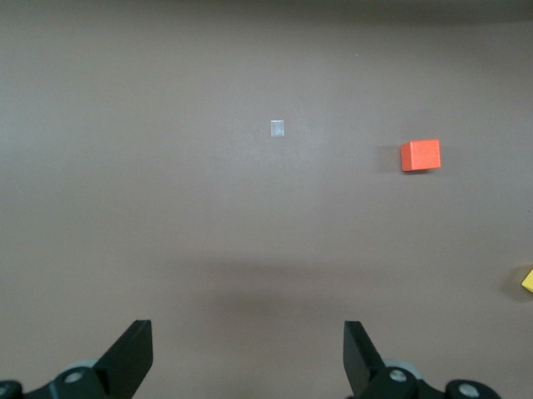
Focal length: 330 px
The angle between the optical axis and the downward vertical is 4°.
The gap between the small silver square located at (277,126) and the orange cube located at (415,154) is 8.2 inches.
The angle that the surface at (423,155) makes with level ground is 1°.
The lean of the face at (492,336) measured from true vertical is 90°.
